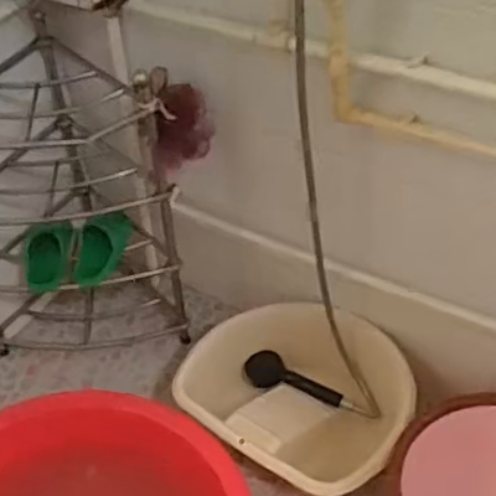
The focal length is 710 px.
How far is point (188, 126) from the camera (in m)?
1.334
